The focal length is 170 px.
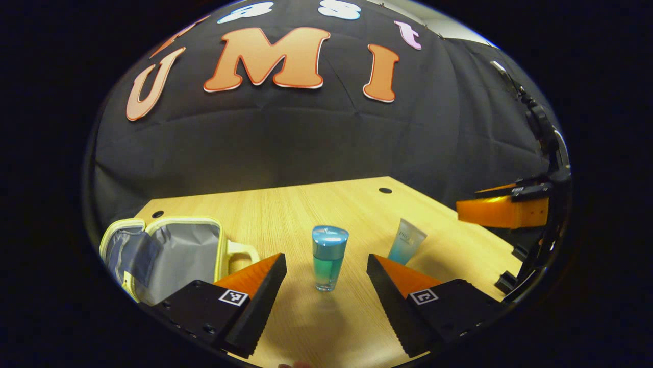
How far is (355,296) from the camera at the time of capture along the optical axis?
8.44 inches

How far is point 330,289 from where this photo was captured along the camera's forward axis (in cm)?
21.8

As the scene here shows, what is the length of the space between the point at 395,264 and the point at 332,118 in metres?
0.537

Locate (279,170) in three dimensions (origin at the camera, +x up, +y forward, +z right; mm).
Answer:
(67, 565, -166)

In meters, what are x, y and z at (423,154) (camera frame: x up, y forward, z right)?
(0.212, 0.798, 0.557)

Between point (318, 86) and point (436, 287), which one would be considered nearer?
point (436, 287)

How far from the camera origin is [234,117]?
40.2 cm

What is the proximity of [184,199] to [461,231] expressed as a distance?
97.6 cm

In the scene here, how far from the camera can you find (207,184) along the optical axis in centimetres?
48.8

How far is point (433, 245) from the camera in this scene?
1.061 feet

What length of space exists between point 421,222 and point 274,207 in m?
0.449

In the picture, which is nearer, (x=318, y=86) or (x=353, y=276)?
(x=353, y=276)

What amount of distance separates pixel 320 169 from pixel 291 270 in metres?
0.441

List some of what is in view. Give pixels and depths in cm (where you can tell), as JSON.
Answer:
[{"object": "small yellow suitcase", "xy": [168, 250]}, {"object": "blue-green bottle", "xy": [328, 256], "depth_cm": 15.8}, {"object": "wooden table", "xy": [285, 204], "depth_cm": 49.7}, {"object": "pale blue tube", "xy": [407, 247], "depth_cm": 20.1}]

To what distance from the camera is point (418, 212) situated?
477 mm

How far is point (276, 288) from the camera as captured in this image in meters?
0.101

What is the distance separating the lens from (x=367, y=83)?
1.567 ft

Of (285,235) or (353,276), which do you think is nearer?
(353,276)
